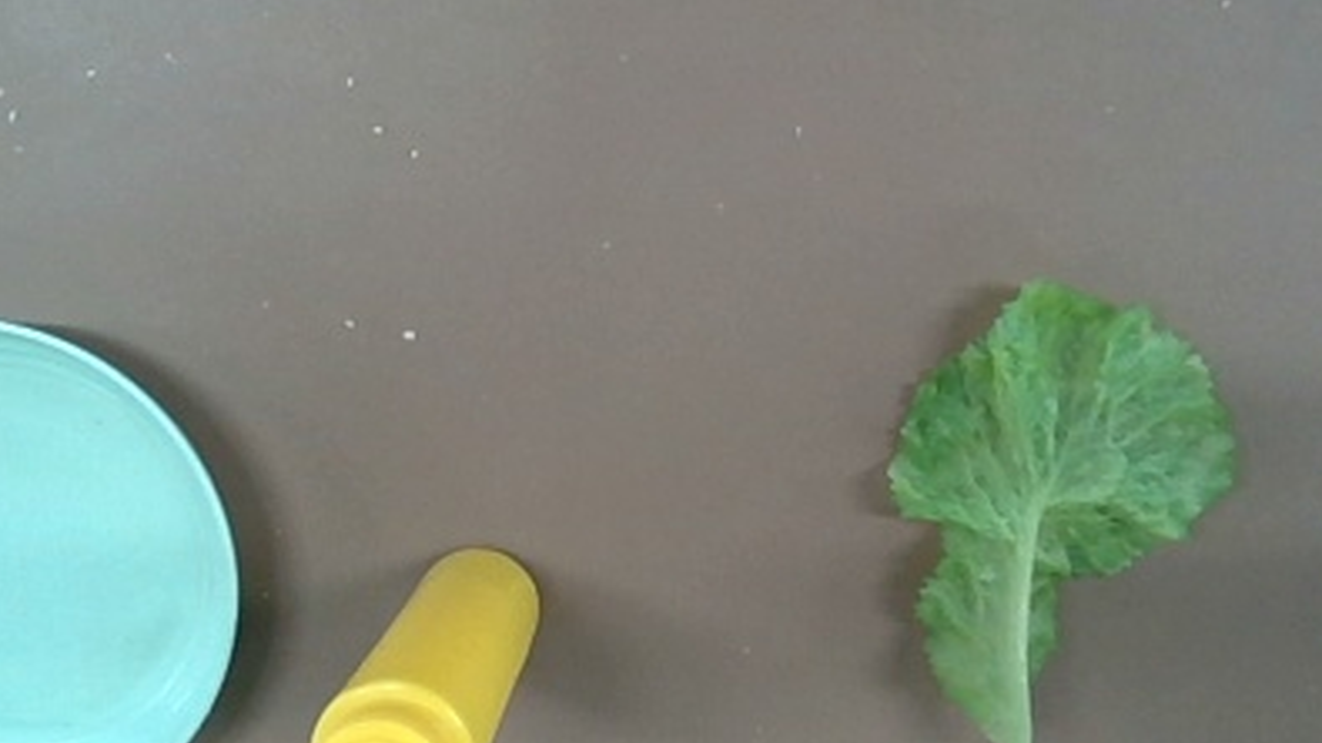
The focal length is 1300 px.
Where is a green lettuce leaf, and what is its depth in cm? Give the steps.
Position in the image: (1065, 446)
Edges: (926, 633), (1158, 325)
Apparent size = √((1158 - 926)² + (633 - 325)²) = 386 px
Actual size ≈ 14.2 cm
Depth = focal length × actual size / apparent size = 1300 × 14.2 / 386 = 47.8 cm
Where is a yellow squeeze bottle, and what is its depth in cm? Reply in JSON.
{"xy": [406, 734], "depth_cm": 35.5}
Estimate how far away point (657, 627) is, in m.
0.50
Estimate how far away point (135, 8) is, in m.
0.47
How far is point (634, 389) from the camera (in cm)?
49.0
